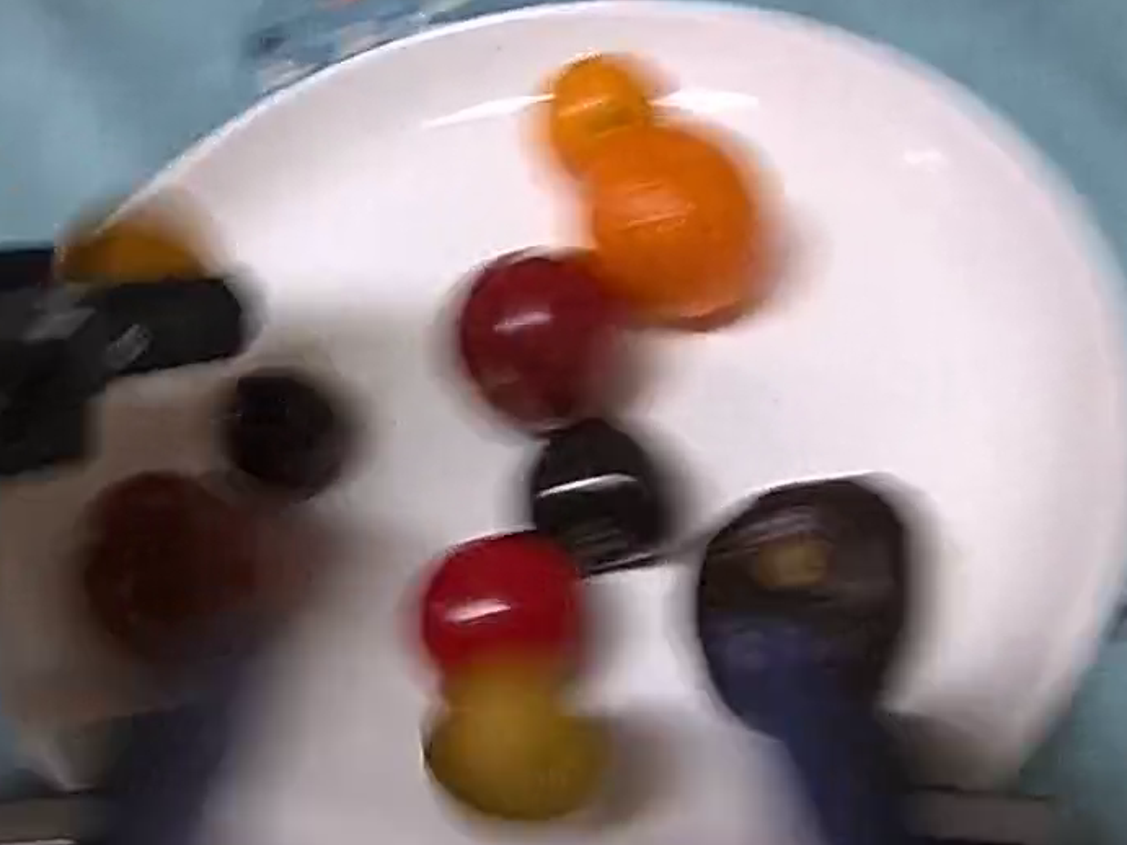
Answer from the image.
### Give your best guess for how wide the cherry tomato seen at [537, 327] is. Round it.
3 centimetres

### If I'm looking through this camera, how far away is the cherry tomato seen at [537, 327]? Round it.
20 centimetres

